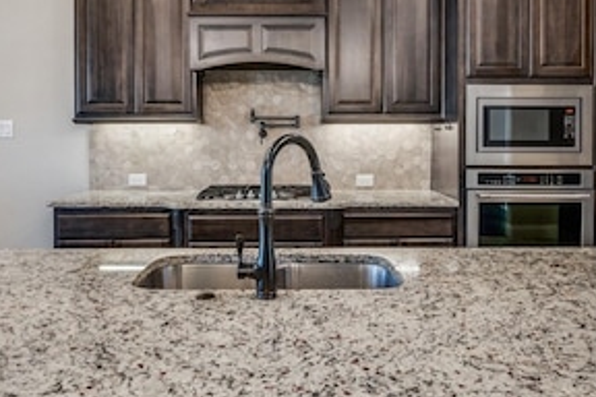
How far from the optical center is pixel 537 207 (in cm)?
326

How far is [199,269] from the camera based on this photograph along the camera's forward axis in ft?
6.03

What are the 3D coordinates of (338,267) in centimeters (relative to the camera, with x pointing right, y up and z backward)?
(13, -21, -186)

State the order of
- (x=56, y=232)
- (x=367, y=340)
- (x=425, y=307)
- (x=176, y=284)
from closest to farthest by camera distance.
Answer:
(x=367, y=340)
(x=425, y=307)
(x=176, y=284)
(x=56, y=232)

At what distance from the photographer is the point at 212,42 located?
11.3 ft

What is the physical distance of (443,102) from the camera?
140 inches

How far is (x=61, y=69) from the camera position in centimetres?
389

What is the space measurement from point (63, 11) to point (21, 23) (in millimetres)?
290

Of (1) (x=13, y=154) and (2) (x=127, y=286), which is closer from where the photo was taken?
(2) (x=127, y=286)

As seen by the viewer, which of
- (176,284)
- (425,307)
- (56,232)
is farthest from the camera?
(56,232)

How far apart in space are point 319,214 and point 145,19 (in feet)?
5.24

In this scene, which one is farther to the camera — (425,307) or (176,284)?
(176,284)

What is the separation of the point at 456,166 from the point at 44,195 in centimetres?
272

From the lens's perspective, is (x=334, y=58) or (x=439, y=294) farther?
(x=334, y=58)

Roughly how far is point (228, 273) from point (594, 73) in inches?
98.9

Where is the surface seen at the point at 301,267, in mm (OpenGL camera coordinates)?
(9, -211, -1866)

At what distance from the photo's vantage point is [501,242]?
3298 millimetres

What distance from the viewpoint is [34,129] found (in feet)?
12.9

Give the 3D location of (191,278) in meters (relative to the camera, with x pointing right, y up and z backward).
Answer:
(-0.33, -0.24, -1.84)

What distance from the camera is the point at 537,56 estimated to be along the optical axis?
3.22m

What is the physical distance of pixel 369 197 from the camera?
3.68 meters

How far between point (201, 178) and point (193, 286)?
2189mm

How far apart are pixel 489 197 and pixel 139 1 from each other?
2.38 metres
